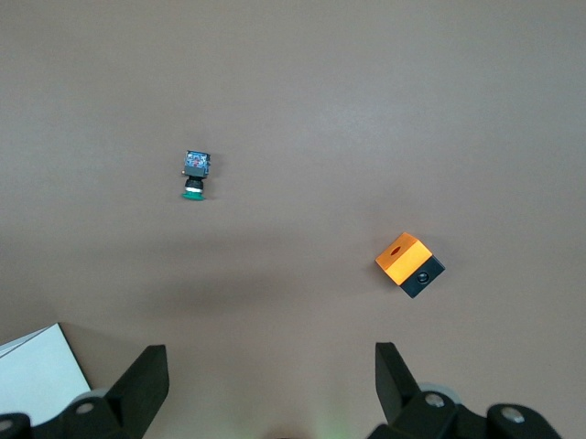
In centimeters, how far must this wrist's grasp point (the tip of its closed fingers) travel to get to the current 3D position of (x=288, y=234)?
45.9

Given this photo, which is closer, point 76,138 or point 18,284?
point 76,138

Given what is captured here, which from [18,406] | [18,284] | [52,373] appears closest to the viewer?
[18,406]

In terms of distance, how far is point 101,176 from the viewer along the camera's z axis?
2.003 feet

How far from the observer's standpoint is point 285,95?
0.59 m

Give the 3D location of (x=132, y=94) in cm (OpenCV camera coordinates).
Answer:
(-27.3, -21.2, 58.9)

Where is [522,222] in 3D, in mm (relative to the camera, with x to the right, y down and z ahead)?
(396, 3, 613)

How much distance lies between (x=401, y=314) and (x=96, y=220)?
22.43 inches

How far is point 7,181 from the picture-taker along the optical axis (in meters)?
0.61

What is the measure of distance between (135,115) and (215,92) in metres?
0.14

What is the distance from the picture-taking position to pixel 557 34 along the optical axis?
566 millimetres

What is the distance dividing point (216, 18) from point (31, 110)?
1.147ft

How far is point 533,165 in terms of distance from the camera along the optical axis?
598 millimetres

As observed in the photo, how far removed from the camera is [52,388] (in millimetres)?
578

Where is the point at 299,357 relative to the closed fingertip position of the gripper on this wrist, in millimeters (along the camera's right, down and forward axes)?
(19, 193, 492)

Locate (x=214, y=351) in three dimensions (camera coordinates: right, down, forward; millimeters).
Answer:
(-150, 243, 656)

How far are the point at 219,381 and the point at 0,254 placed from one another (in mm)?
459

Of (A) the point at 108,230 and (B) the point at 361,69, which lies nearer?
(B) the point at 361,69

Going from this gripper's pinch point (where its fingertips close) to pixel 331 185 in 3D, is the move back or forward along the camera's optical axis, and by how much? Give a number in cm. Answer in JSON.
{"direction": "forward", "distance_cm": 44.4}

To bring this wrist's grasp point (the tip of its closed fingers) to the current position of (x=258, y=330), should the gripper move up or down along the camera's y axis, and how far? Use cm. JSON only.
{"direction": "down", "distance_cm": 14.2}

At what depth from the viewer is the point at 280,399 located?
0.67 meters

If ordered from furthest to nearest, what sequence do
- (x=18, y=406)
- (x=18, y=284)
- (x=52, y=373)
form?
(x=18, y=284), (x=52, y=373), (x=18, y=406)

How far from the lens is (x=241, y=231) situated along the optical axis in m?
0.62

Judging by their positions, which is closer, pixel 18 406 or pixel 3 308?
pixel 18 406

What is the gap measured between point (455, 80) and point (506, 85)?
0.281 ft

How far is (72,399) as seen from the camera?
2.000 ft

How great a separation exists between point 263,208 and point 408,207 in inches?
9.91
